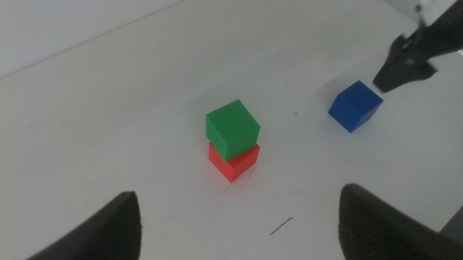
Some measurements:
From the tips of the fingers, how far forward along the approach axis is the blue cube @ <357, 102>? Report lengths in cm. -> Approximately 36.1 centimeters.
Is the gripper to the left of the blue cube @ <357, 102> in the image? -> Yep.
